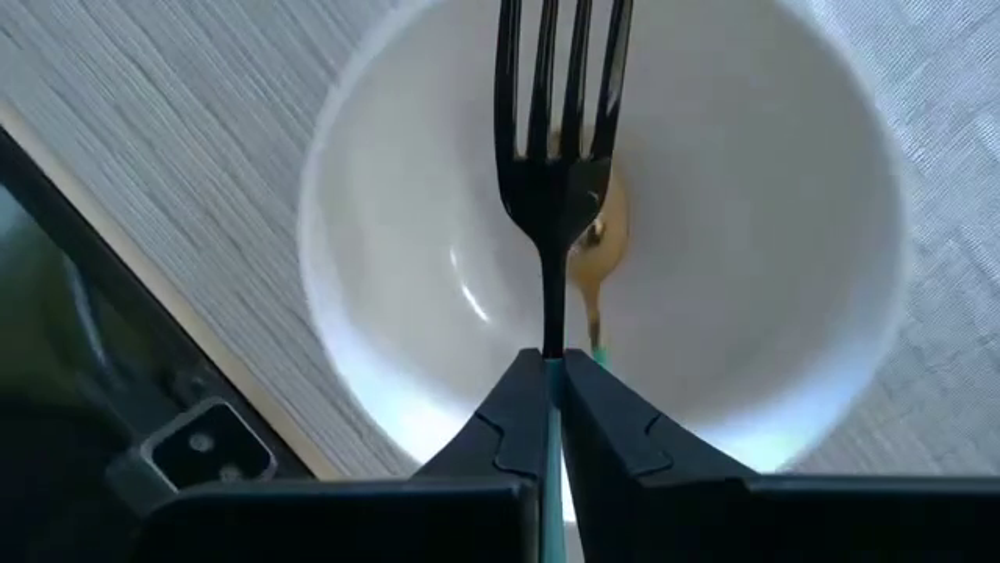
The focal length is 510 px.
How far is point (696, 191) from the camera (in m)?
0.178
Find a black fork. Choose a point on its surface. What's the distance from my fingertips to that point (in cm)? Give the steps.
Where the fingertips would meet: at (557, 369), depth ≈ 10.9 cm
Black fork: at (553, 185), depth ≈ 10.3 cm
Ahead = object depth − fingertip depth = 10.3 − 10.9 = -0.6 cm
Right of the fingertips ≈ -0.1 cm
Down from the fingertips ≈ -3.8 cm
Straight-line distance = √(ahead² + right² + down²) = √((-0.6)² + (-0.1)² + (-3.8)²) = 3.8 cm
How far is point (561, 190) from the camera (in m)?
0.102
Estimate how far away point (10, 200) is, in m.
0.224
